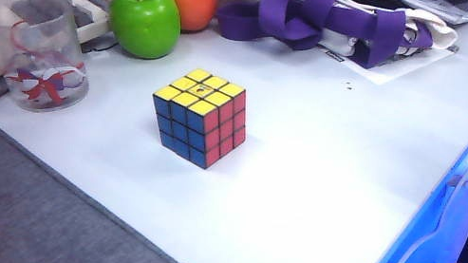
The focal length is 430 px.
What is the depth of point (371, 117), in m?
0.461
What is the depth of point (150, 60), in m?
0.524
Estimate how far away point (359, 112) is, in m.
0.466
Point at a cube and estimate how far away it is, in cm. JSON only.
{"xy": [199, 109], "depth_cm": 35.1}
